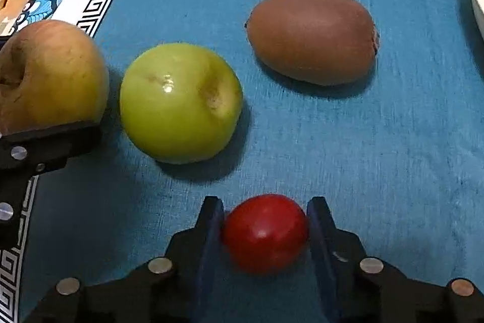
Query: Need depth of the apple at (x=181, y=95) from the camera.
A) 6.6 centimetres
B) 11.1 centimetres
Result: B) 11.1 centimetres
Query: Compare the depth of the teal cloth at (x=426, y=158) and the tomato at (x=266, y=229); which is closer to the camera?
A) the teal cloth
B) the tomato
Result: B) the tomato
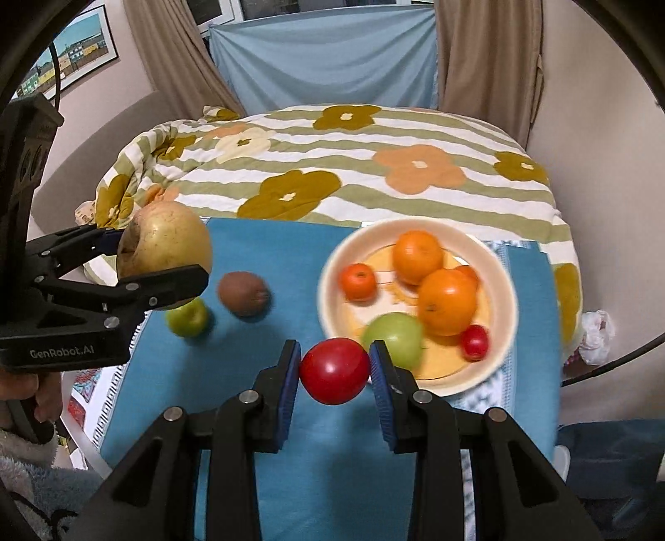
Query: Need depth of the teal cloth at (x=336, y=483) from the camera.
A) 17.6 centimetres
B) 8.5 centimetres
Result: A) 17.6 centimetres
Query: Compare the depth of the tomato at (x=336, y=367) and the apple at (x=398, y=329); which is closer to the camera?
A) the apple
B) the tomato
Result: B) the tomato
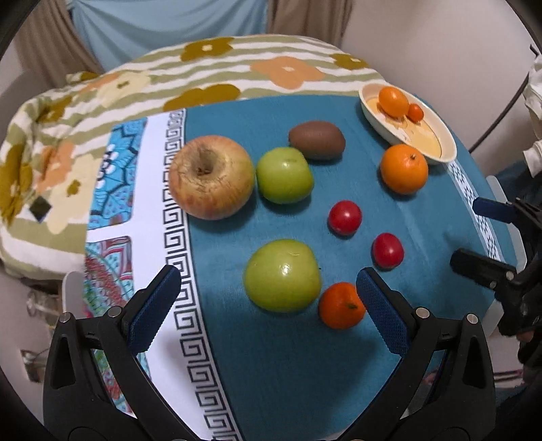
Query: Need depth of the small green apple at (x=281, y=277) from the camera.
A) 27.0 centimetres
B) 12.5 centimetres
Result: B) 12.5 centimetres
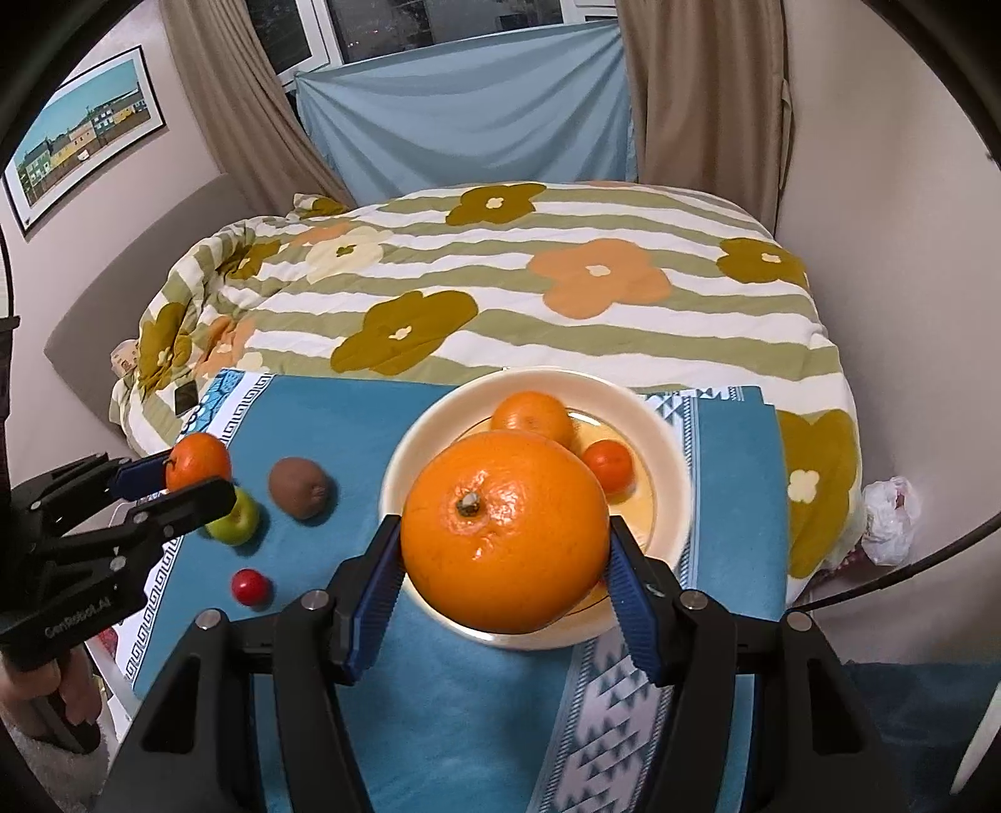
Query: Need depth of the large orange at (x=505, y=518) from the camera.
A) 8.7 centimetres
B) 5.6 centimetres
Result: A) 8.7 centimetres
